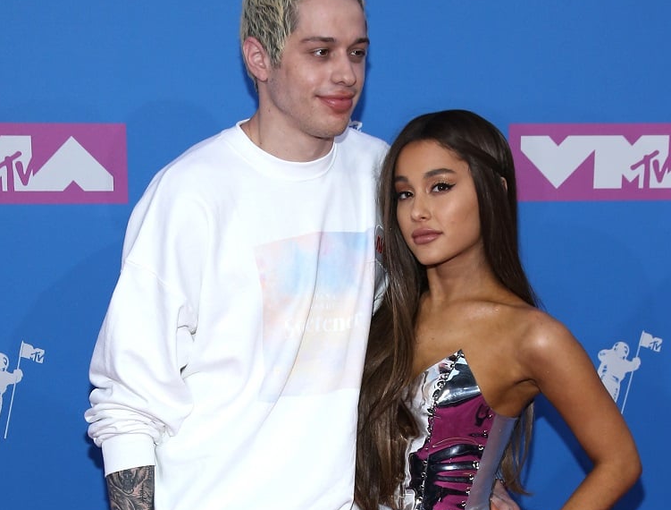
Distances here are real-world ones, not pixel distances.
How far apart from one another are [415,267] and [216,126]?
759mm

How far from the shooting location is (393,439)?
181cm

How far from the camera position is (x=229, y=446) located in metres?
1.75

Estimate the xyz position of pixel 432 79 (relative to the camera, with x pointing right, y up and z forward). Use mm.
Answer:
(256, 462, 2376)

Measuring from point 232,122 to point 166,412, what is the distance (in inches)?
36.2

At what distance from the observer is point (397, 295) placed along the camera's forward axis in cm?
190

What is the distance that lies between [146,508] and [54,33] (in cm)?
123

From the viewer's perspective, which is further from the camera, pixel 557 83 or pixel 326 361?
pixel 557 83

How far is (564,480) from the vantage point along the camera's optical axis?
2.60 metres

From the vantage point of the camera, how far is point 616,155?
2445 mm

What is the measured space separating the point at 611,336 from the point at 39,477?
1.63 m

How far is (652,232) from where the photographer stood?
8.15 ft

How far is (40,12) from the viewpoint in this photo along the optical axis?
2297 mm

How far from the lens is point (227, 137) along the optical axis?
72.3 inches

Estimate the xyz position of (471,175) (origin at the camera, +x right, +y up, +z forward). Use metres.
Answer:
(0.27, 0.16, 1.78)

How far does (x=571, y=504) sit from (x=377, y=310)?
1.90 feet

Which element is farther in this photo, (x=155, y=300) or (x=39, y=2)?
(x=39, y=2)

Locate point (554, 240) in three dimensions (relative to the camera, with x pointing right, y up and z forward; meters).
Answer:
(0.60, 0.04, 2.48)

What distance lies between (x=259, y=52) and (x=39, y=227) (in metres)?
0.89

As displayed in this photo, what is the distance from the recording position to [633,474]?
1769 millimetres

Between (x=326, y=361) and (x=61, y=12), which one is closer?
(x=326, y=361)
